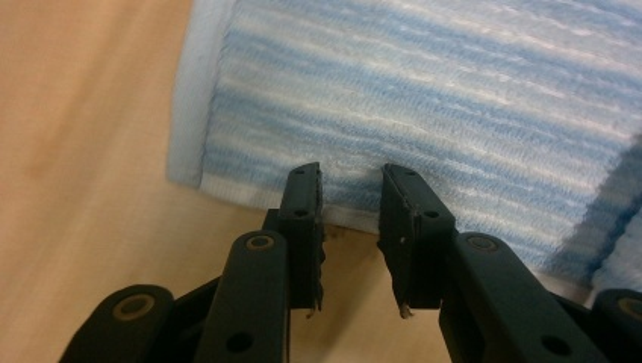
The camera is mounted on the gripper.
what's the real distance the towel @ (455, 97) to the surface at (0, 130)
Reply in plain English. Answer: The distance separating the towel @ (455, 97) and the surface at (0, 130) is roughly 6.5in.
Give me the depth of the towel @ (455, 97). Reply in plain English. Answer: The camera depth at the towel @ (455, 97) is 4.1in.
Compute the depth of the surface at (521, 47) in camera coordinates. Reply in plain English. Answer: The picture puts the surface at (521, 47) at a depth of 4.6in.
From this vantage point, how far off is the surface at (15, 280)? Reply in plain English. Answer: The estimated depth of the surface at (15, 280) from the camera is 5.3in.
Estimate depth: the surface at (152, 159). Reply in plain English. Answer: In this image, the depth of the surface at (152, 159) is roughly 5.0in.
